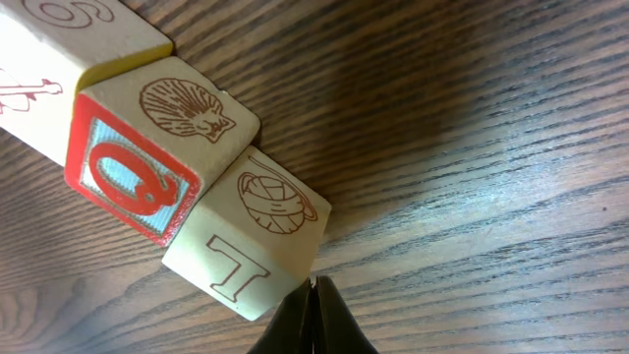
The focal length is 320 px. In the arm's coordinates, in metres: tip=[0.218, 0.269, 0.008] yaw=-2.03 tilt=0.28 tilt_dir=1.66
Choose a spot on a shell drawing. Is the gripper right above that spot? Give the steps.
Shell drawing: at (184, 107)
Where the gripper would land: (324, 247)
Gap right in the picture: about -0.032 m
Gap up in the picture: about 0.053 m
Picture right, in the arm's axes = (cos(yaw), sin(yaw)) = (cos(-2.03), sin(-2.03)) = (-0.443, -0.896)
Picture up, in the arm's axes = (-sin(yaw), cos(yaw)) = (0.896, -0.443)
Move = gap right * picture right + gap up * picture up = -0.032 * (-0.443, -0.896) + 0.053 * (0.896, -0.443) = (0.062, 0.005) m
Target = tip + move = (0.218, 0.269) + (0.062, 0.005) = (0.280, 0.274) m
Length of the move = sqrt(0.062^2 + 0.005^2) = 0.062 m
Lined up (within 0.02 m)? 0.062 >= 0.02, so no
